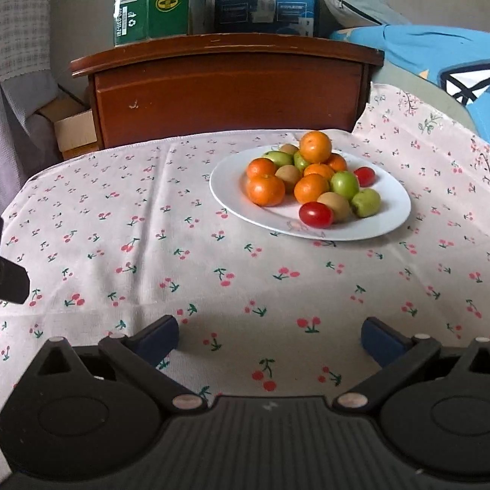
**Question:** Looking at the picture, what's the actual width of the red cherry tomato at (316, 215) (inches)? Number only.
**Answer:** 1.0

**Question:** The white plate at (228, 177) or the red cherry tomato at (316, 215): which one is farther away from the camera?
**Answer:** white plate

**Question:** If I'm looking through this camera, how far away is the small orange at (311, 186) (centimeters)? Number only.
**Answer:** 23.7

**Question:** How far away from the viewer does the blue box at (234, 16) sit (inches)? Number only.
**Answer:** 18.3

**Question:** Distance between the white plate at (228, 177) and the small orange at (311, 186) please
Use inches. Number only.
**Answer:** 3.6

